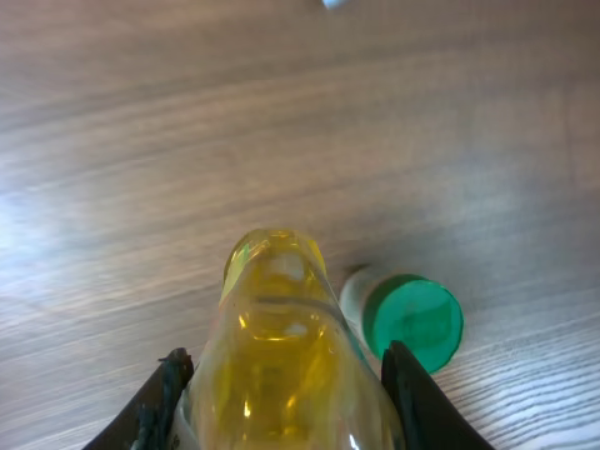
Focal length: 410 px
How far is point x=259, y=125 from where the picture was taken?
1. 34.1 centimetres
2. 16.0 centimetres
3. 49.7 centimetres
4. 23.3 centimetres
1.
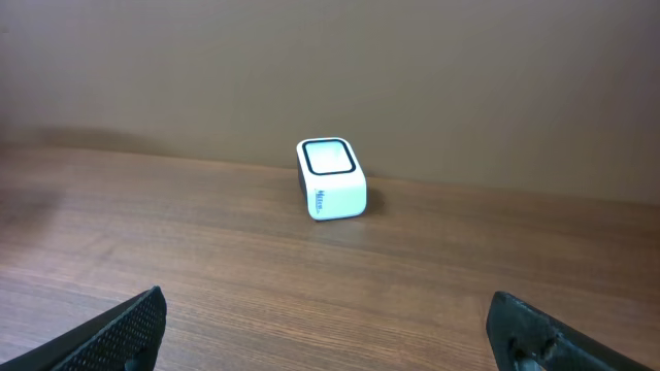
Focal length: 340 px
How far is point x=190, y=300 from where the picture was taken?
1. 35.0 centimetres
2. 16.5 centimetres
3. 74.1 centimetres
1.
